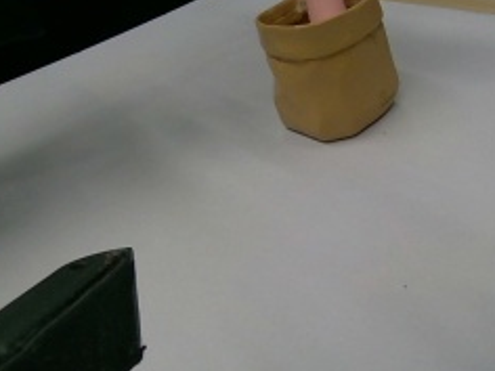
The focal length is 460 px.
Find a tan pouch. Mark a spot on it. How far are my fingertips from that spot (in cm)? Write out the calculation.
Where the fingertips would meet: pixel (350, 254), depth ≈ 11.2 cm
Tan pouch: pixel (332, 72), depth ≈ 26.6 cm
Ahead = object depth - fingertip depth = 26.6 - 11.2 = 15.4 cm
Right of the fingertips ≈ 0.2 cm
Down from the fingertips ≈ -9.8 cm
Total distance = √(ahead² + right² + down²) = √(15.4² + 0.2² + (-9.8)²) = 18.3 cm
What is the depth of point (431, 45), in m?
0.38
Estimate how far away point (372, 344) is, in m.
0.19
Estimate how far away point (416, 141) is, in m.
0.28
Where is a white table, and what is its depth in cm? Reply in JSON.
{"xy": [372, 260], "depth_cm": 21.9}
